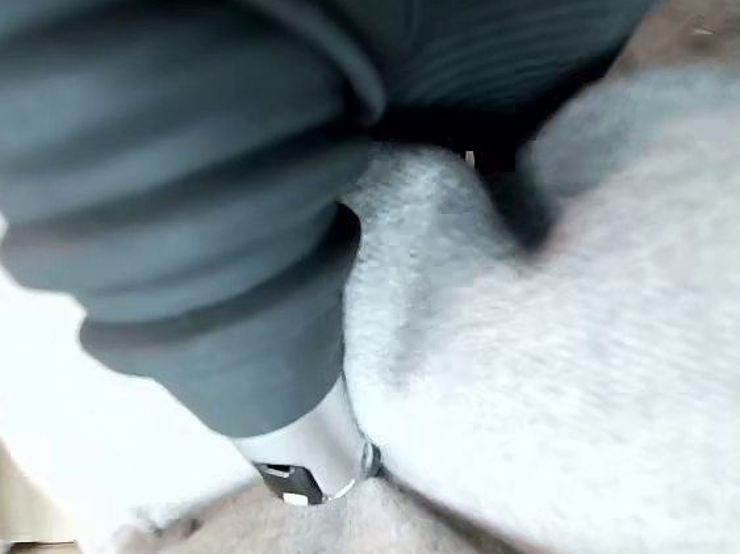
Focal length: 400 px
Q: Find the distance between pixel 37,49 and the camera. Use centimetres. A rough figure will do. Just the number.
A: 8
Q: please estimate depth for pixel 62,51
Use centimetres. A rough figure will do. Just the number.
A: 9
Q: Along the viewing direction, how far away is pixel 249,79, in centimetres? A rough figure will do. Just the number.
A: 10
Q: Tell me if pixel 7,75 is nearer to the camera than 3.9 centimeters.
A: nope
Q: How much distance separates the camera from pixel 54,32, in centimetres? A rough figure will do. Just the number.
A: 8
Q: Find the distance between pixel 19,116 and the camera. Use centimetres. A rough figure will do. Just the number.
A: 9
